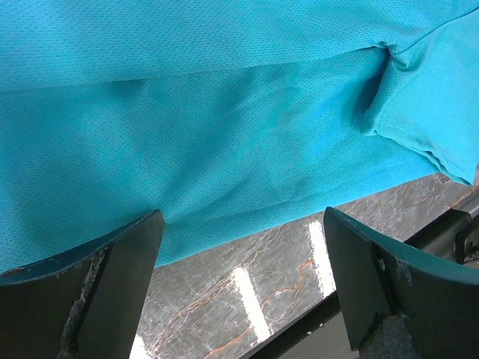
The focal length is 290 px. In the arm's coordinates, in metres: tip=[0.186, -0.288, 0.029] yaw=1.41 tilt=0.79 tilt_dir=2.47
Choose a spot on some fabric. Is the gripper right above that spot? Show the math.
Fabric: pixel (217, 114)
Spot straight below the gripper: (226, 207)
Offset right in the image ≈ -0.006 m
Offset up in the image ≈ 0.052 m
Image right, in the arm's axes = (cos(yaw), sin(yaw)) = (cos(1.41), sin(1.41)) = (0.160, 0.987)
Image up, in the arm's axes = (-sin(yaw), cos(yaw)) = (-0.987, 0.160)
Move = offset right · image right + offset up · image up = -0.006 · (0.160, 0.987) + 0.052 · (-0.987, 0.160) = (-0.052, 0.002) m
Goal = tip + move = (0.186, -0.288) + (-0.052, 0.002) = (0.134, -0.286) m
Distance to move = √((-0.052)² + 0.002²) = 0.052 m
Lined up (within 0.02 m)? 0.052 ≥ 0.02, so no
